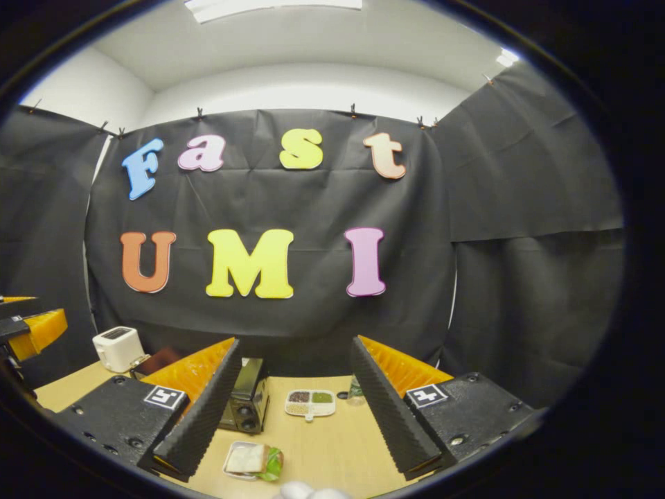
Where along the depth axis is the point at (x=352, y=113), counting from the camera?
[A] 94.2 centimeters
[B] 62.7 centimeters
A
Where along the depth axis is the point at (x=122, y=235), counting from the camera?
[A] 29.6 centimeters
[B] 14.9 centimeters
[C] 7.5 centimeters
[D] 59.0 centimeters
D
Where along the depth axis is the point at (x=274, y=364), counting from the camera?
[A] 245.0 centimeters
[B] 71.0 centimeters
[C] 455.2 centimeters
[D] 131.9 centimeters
B
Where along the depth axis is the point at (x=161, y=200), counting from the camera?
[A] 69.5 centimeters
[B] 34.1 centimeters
A
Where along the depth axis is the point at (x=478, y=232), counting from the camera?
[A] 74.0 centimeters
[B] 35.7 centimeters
A
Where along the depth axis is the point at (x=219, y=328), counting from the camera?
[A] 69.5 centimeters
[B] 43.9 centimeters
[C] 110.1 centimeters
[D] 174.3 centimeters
A
